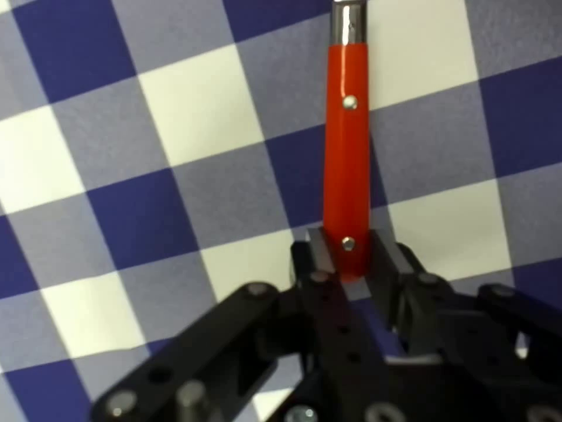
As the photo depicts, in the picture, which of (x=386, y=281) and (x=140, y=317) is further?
(x=140, y=317)

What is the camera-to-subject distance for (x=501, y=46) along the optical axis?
0.166 metres

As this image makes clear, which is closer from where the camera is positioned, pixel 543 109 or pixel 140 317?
pixel 543 109

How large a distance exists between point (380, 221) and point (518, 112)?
0.068m

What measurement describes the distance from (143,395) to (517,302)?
0.325ft

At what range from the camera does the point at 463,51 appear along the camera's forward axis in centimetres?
16.8

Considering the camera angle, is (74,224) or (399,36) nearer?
(399,36)

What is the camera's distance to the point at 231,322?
0.106 meters

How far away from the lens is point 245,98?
0.181m

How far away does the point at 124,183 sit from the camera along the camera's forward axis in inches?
7.69

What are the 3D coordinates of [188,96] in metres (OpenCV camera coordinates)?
(-0.040, -0.049, 0.183)

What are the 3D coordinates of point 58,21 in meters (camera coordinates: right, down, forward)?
(-0.095, -0.080, 0.180)

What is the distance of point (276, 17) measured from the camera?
0.171 meters

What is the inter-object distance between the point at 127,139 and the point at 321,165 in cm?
8.7

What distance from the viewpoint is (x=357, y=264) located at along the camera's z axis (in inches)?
6.57

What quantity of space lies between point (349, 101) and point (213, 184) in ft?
0.231

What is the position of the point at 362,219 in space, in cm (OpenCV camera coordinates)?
(3.1, 0.3, 16.5)

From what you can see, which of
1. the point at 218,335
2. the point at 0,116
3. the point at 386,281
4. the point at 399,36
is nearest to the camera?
the point at 218,335

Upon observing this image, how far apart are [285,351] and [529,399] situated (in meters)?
0.062

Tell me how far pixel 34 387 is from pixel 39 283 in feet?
0.210

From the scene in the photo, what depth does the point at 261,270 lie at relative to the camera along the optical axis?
20.0 cm

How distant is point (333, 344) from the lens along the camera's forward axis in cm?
9.4

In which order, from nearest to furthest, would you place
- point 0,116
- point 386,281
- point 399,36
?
point 386,281 → point 399,36 → point 0,116
